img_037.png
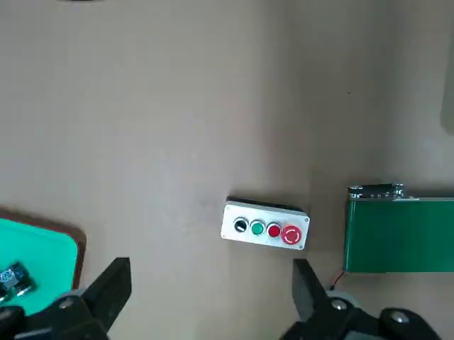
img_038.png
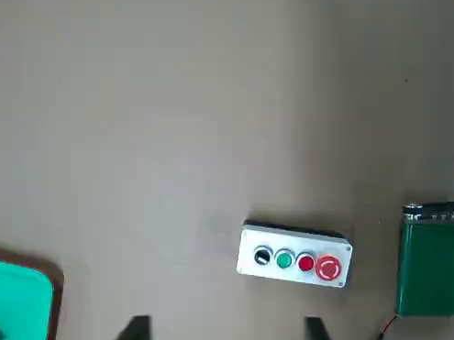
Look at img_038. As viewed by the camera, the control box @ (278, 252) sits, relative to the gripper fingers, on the right.
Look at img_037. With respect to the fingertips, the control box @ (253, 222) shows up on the right side of the frame.
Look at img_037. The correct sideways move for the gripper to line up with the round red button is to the right.
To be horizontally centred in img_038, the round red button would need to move left.
